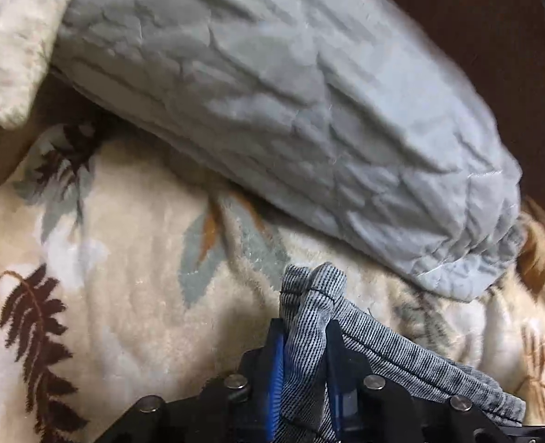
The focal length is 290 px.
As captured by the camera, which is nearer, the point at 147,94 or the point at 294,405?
the point at 294,405

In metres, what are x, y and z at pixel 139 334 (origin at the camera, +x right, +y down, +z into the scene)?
(-0.083, 0.066, 0.151)

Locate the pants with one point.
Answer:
(393,370)

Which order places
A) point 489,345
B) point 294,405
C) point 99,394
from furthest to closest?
point 489,345 > point 99,394 > point 294,405

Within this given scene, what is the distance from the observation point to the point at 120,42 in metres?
0.118

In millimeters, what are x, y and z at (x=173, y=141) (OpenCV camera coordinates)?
(-69, -56, 183)

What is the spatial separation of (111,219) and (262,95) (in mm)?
135

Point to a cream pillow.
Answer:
(8, 17)

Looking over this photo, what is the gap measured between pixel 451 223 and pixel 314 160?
109mm

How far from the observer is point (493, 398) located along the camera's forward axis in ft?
0.334

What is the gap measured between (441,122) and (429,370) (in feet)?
0.495

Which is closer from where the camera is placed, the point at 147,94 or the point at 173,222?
the point at 147,94

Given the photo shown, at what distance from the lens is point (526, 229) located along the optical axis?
8.59 inches

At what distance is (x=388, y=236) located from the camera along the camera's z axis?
18.9 centimetres

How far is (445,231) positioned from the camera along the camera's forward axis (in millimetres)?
181

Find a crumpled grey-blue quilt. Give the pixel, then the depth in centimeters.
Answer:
(273,87), 13.7 centimeters

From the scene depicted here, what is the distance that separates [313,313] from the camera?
0.108m

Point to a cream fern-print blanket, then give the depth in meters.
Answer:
(110,296), 0.158 meters

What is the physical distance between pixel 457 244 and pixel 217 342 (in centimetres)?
19.6

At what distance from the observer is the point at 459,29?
0.250 meters

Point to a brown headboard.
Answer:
(505,55)

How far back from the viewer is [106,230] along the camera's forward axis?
0.588 feet
